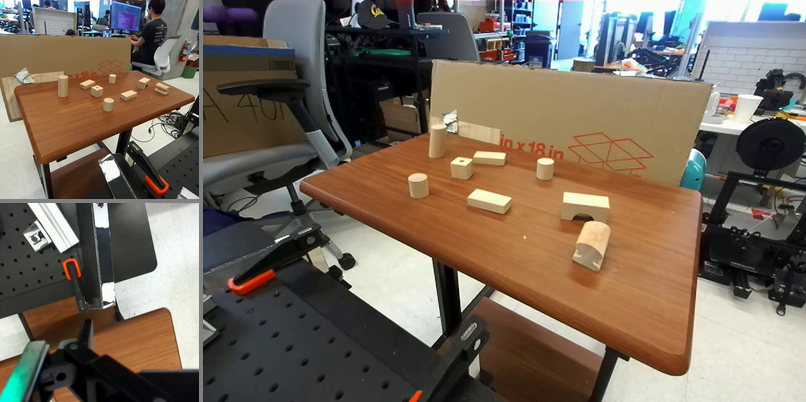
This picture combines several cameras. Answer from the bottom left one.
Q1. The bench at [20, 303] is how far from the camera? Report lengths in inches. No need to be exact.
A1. 17 inches or so.

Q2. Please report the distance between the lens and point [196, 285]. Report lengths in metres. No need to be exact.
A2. That's 1.20 metres.

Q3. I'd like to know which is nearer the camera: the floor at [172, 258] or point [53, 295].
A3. Pretty sure it's point [53, 295].

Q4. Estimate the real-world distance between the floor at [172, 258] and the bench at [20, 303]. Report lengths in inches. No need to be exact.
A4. Best guess: 38 inches.

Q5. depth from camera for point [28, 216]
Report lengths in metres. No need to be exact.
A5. Looks like 0.39 metres.

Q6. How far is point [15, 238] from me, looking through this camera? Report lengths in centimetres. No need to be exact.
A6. About 40 centimetres.

